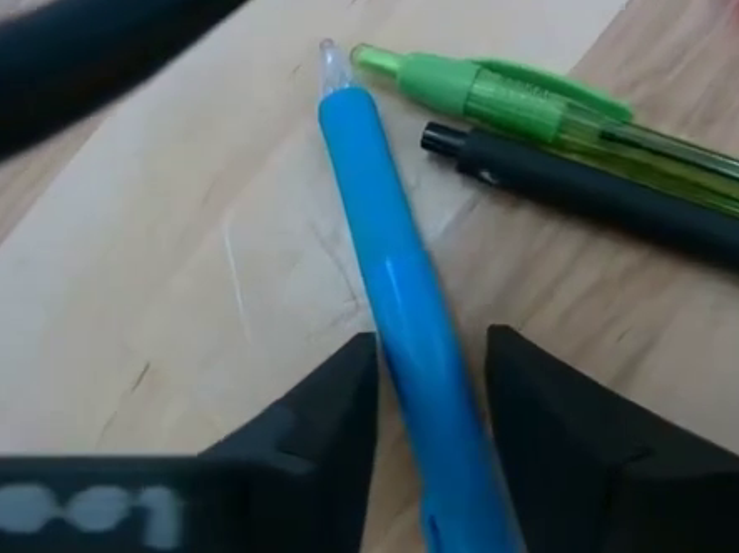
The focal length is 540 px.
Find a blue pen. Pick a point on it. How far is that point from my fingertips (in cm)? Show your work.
Where the fingertips would meet: at (438, 357), depth: about 11.0 cm
Blue pen: at (468, 527), depth: about 8.8 cm
Ahead = object depth - fingertip depth = 8.8 - 11.0 = -2.2 cm
Right of the fingertips: about 0.3 cm
Down from the fingertips: about 2.4 cm
Distance = sqrt(ahead^2 + right^2 + down^2) = sqrt((-2.2)^2 + 0.3^2 + 2.4^2) = 3.3 cm
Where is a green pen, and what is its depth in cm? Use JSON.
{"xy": [542, 107], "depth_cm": 9.5}
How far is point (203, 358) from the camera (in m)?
0.113
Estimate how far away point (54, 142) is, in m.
0.130
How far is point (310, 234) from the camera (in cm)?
11.1
